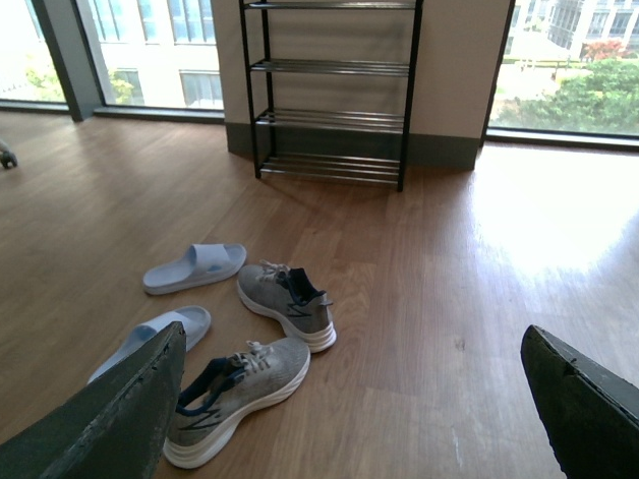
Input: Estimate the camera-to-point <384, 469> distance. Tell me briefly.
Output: In camera coordinates, point <384, 469> has a depth of 565 millimetres.
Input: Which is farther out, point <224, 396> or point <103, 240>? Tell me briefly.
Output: Of point <224, 396> and point <103, 240>, the one farther from the camera is point <103, 240>.
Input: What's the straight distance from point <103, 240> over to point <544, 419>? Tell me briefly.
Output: The direct distance between point <103, 240> and point <544, 419> works out to 1167 millimetres.
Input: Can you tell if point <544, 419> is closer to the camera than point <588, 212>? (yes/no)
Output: yes
